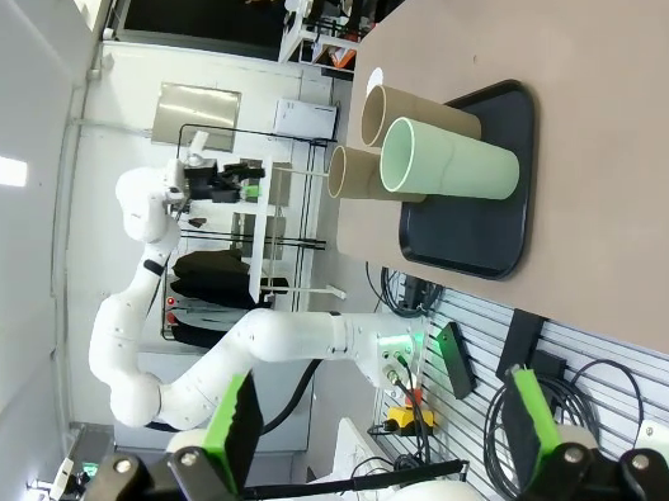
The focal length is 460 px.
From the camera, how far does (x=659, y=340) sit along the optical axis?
1.063 ft

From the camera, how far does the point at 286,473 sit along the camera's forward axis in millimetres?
4680

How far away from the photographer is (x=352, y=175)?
2.276 feet

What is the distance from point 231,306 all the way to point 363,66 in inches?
135.84

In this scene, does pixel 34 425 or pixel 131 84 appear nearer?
pixel 34 425

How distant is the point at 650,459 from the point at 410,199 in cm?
70.2

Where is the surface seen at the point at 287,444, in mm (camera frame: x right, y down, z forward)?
(-522, 2094, 4599)

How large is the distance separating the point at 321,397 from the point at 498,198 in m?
3.920

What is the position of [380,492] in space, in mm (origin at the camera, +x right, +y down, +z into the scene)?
(107, 592, 1000)

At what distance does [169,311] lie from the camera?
4.167 m

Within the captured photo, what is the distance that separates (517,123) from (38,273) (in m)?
3.888

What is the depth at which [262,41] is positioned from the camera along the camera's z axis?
14.622ft

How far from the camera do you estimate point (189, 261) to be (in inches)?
158.42

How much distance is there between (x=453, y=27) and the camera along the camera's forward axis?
2.301ft

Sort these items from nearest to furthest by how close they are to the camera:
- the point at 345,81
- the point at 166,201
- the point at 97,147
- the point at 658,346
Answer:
the point at 658,346 → the point at 166,201 → the point at 97,147 → the point at 345,81

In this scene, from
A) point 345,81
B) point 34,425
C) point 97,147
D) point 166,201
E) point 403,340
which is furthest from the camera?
point 345,81

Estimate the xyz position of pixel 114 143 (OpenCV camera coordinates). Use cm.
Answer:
(-215.9, -104.1, 402.7)

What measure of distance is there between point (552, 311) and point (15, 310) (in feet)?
11.722

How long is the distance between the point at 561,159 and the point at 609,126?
0.077 m

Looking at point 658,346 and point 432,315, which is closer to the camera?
point 658,346

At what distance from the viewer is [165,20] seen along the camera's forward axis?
4.180 metres

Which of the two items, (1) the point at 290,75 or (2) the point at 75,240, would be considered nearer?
(2) the point at 75,240

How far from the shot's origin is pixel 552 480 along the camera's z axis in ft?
0.270
